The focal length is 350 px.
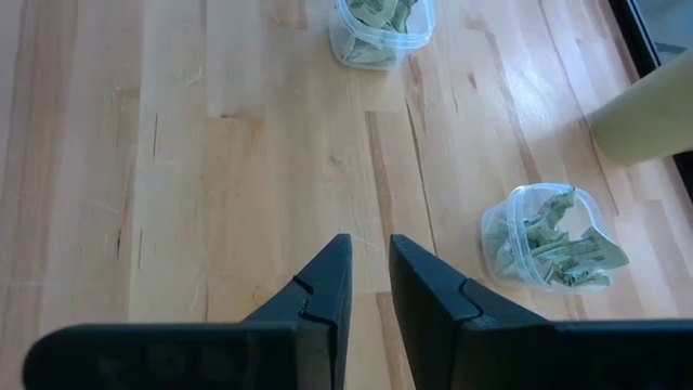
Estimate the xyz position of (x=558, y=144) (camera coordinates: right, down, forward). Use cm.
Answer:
(23.0, -5.1, 37.7)

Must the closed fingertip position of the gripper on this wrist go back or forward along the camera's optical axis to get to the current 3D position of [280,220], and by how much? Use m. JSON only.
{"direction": "forward", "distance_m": 0.151}

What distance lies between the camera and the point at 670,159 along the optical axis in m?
0.427

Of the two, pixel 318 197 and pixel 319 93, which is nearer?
pixel 318 197

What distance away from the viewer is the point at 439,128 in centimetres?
33.4

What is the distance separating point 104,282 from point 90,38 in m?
0.180

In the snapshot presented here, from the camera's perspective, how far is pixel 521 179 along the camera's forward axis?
34.5 cm

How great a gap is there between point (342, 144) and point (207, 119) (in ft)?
0.355

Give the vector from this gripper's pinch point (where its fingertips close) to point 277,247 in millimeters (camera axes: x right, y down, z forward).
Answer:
(-59, 21, 145)

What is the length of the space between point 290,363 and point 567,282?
0.908 ft

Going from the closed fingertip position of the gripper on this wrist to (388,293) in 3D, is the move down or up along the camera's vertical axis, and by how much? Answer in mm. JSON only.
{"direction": "down", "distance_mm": 58}

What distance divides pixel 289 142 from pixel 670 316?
40.9cm

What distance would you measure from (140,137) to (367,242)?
0.183 metres

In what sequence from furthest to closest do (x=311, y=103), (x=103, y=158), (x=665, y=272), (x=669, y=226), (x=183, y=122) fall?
(x=669, y=226) → (x=665, y=272) → (x=311, y=103) → (x=183, y=122) → (x=103, y=158)

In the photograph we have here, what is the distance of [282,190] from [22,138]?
0.558 ft

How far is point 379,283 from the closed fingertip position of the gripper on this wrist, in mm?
168

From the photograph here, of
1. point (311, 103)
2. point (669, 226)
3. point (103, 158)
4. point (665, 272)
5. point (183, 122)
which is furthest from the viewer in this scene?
point (669, 226)

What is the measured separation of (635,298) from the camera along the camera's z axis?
1.121 feet

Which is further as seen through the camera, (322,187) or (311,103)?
(311,103)

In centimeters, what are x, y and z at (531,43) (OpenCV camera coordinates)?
(22.2, -17.7, 41.7)

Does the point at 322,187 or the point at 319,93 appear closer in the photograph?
the point at 322,187

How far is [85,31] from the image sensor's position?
0.259 m

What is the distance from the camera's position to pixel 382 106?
321 millimetres

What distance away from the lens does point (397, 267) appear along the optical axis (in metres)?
0.096

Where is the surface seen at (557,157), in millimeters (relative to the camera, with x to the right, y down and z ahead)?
(224, -37, 370)

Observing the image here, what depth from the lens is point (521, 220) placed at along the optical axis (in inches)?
10.38

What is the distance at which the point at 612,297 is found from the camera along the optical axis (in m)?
0.334
